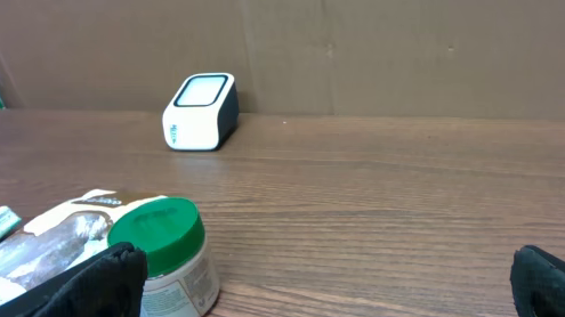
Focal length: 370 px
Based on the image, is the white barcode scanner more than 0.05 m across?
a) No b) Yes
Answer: b
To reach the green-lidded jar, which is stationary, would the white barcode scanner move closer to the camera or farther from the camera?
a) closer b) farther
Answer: a
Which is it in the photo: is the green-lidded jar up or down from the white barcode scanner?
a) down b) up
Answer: a
